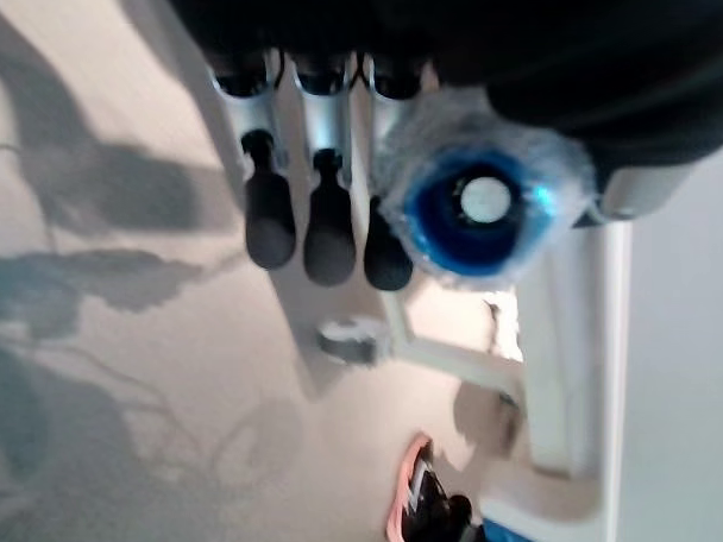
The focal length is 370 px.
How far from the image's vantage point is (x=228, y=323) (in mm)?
606

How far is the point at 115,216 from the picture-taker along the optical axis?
1.586ft

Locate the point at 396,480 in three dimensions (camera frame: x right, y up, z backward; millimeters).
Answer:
(89, -538, -923)

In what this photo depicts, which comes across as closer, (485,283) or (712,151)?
(712,151)

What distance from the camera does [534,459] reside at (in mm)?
383

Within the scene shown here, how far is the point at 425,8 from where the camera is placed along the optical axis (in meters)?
0.07

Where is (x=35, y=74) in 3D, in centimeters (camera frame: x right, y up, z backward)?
(-34.9, 21.0, -41.8)

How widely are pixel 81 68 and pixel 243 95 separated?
46.6 centimetres

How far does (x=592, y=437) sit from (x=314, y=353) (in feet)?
1.70

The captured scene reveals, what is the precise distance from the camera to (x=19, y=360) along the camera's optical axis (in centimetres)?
42.5

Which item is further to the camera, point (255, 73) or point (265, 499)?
point (265, 499)

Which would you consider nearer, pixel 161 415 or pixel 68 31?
pixel 68 31

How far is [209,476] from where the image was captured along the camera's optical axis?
22.72 inches

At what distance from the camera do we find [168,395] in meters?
0.54

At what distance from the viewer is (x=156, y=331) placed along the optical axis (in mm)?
529

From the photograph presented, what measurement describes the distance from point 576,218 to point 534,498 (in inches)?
15.22

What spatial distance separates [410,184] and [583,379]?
262 millimetres

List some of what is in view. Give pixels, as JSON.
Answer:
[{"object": "hospital bed", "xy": [577, 344]}, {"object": "caster", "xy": [346, 341]}, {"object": "blue-ringed knob", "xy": [483, 205]}]
